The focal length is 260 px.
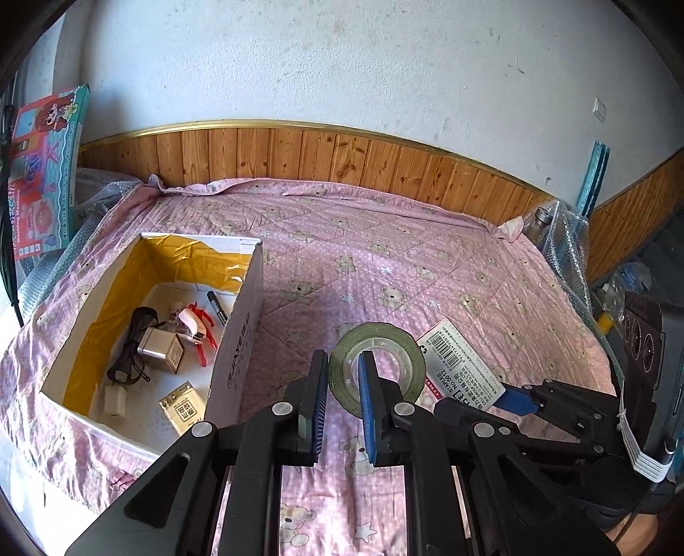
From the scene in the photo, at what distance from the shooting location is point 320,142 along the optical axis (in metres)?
0.643

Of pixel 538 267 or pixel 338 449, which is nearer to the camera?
pixel 338 449

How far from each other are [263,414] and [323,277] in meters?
0.440

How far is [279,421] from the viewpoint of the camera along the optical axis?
0.242 feet

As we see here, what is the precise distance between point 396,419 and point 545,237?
3.284 feet

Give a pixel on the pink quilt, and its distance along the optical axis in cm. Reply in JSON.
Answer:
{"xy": [385, 265], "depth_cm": 56.9}

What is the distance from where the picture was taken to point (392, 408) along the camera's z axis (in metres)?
0.081

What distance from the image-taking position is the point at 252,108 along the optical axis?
55.7 cm

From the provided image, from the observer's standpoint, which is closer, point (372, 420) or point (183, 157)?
point (372, 420)

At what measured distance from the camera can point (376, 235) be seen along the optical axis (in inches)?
25.91

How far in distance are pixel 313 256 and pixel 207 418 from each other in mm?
419

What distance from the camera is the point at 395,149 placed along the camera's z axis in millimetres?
668

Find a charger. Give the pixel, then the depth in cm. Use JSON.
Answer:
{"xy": [160, 349], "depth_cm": 28.2}

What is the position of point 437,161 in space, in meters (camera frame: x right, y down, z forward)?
(0.292, -0.390, 0.692)

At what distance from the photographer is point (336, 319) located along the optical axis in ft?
1.438

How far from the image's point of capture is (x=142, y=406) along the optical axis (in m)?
0.255

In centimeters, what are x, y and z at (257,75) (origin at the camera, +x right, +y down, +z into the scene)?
(-22.0, -56.2, 49.3)

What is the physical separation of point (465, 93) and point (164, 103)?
0.877 meters

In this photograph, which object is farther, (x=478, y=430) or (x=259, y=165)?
(x=259, y=165)

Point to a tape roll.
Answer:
[376, 368]
